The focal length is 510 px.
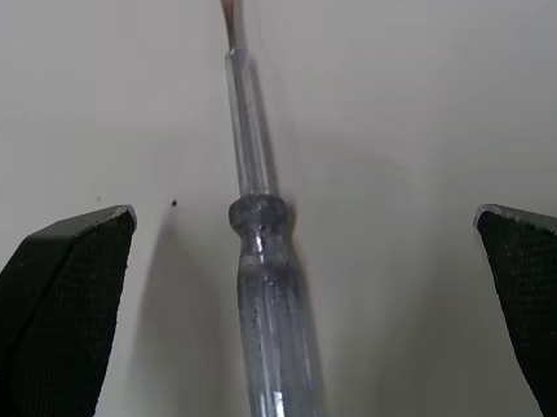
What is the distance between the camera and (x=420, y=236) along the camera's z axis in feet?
0.380

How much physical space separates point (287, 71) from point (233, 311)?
0.061m

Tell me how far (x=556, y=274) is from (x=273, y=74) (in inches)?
3.14

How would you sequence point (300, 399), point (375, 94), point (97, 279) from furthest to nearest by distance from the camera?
point (375, 94), point (300, 399), point (97, 279)

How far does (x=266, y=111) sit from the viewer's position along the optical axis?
0.125 m

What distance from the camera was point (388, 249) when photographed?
11.5cm

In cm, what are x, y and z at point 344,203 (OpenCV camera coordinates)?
(1.5, -0.1, 11.8)

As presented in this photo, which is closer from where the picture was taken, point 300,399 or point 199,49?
point 300,399

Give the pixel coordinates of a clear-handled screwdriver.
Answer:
(270, 301)

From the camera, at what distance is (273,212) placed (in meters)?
0.113

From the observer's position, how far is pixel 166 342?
4.36 inches

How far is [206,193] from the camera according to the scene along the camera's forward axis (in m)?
0.119

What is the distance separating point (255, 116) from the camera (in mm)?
124

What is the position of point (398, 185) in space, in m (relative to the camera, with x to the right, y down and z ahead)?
(0.028, -0.006, 0.119)

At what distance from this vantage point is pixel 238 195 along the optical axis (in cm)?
11.9

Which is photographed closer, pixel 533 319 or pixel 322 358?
pixel 533 319
